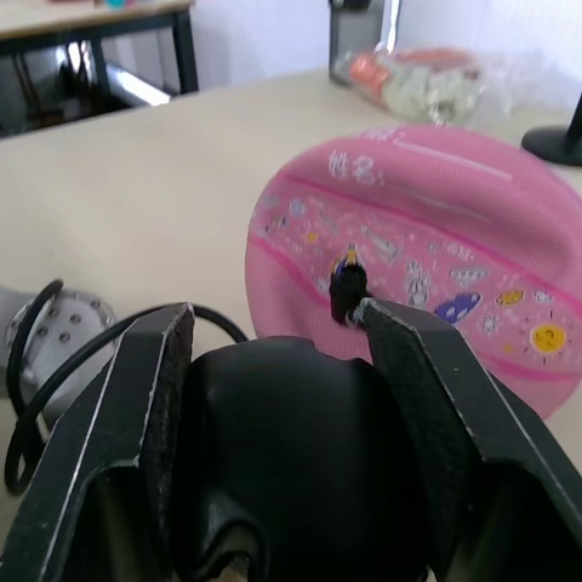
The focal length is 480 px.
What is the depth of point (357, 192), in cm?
24.1
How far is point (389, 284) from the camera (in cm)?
23.2
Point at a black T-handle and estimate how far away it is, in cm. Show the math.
Position in the image: (285, 449)
Endpoints: (178, 459), (414, 459)
Apparent size = 414 − 178 = 236 px
Actual size ≈ 3.4 cm
Distance from the camera = focal length × actual size ÷ apparent size = 480 × 3.4 ÷ 236 = 6.9 cm
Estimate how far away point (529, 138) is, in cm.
53.0
